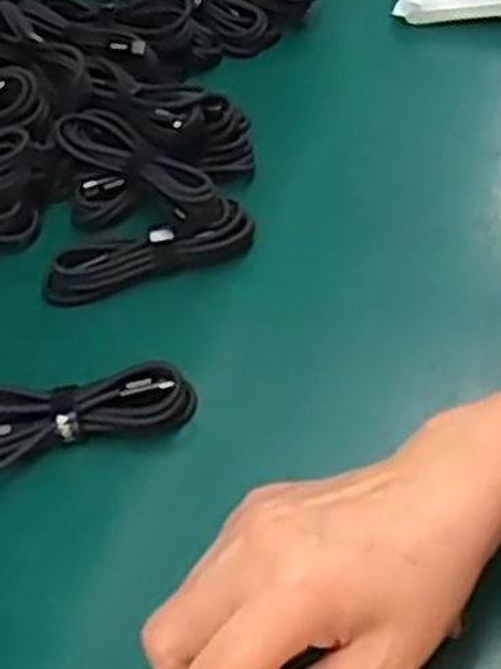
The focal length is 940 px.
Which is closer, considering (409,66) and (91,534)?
(91,534)

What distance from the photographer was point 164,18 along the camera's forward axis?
59.7 centimetres

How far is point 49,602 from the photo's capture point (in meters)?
0.450

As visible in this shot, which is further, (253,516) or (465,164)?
(465,164)

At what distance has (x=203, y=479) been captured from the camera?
1.591ft

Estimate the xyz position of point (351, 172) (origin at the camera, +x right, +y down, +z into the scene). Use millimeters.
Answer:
(60, -96, 549)

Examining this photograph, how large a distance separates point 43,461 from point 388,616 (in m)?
0.200

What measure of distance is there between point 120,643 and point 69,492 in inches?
2.73

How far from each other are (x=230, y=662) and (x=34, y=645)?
0.157 meters

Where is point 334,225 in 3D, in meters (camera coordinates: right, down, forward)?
(0.049, -0.064, 0.541)

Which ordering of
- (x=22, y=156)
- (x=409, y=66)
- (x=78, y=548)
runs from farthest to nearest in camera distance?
(x=409, y=66) → (x=22, y=156) → (x=78, y=548)

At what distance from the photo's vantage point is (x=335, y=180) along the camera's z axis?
54.6 centimetres

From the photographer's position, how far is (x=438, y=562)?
33.2cm

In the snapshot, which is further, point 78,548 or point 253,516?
point 78,548

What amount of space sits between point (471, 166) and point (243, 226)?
5.72 inches

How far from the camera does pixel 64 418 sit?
0.459 meters

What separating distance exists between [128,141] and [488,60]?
25.2 centimetres

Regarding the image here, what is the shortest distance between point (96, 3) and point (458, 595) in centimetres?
45.2

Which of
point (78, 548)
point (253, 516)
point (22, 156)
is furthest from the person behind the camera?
point (22, 156)

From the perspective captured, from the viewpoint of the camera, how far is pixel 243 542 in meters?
0.340

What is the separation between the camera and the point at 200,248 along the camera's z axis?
517mm

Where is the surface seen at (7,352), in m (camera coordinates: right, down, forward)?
(-0.132, 0.008, 0.530)

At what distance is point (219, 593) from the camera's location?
33.8 centimetres
